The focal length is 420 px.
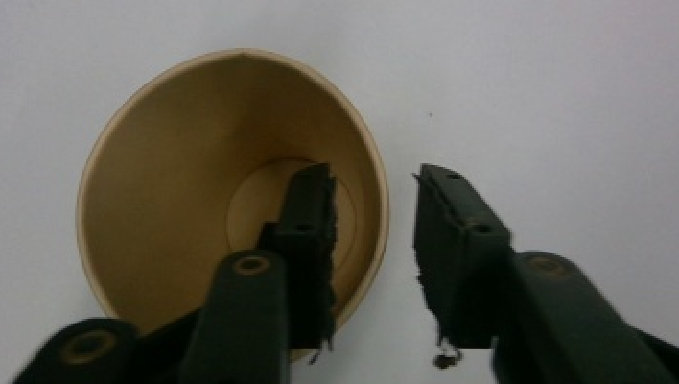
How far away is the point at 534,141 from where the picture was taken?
172mm

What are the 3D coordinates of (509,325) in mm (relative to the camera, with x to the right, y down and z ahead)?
(29, 23, 72)

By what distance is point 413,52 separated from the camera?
0.588ft

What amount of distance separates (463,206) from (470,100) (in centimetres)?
10.6

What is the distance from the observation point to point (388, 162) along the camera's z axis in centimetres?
17.5

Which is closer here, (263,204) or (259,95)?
(259,95)

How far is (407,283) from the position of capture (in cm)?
17.0

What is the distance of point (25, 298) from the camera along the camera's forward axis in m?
0.179

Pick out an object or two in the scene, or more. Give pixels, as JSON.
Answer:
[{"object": "cup", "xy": [188, 166]}]

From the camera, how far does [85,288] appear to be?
0.178 m

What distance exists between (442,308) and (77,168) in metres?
0.173

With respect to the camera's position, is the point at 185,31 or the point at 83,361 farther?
the point at 185,31

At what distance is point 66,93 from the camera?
18.8cm

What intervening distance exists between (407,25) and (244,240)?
11.6 centimetres

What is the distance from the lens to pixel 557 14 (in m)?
0.177

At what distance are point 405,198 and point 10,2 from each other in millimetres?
207

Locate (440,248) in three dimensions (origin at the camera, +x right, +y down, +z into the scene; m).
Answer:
(0.020, 0.011, 0.085)
